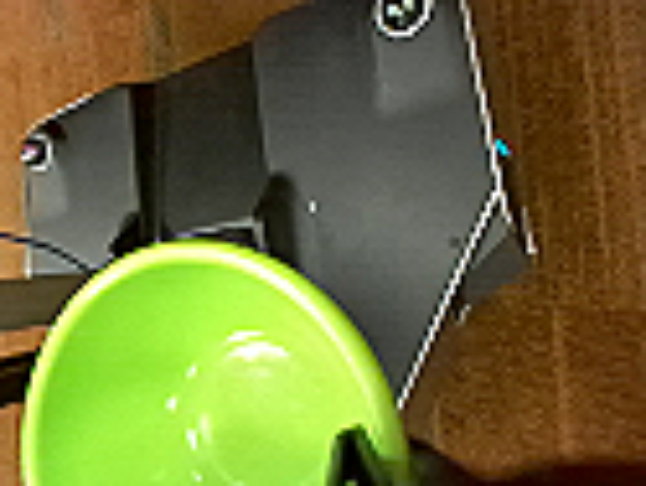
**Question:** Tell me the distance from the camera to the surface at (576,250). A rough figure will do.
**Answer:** 672 millimetres

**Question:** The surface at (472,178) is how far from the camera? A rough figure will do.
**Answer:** 431 millimetres

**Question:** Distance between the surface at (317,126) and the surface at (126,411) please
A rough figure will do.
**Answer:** 378 millimetres

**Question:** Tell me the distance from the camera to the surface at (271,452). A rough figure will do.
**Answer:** 159 millimetres

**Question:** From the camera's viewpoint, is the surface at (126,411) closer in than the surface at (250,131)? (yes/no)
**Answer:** yes

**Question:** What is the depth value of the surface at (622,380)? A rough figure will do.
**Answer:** 663 millimetres

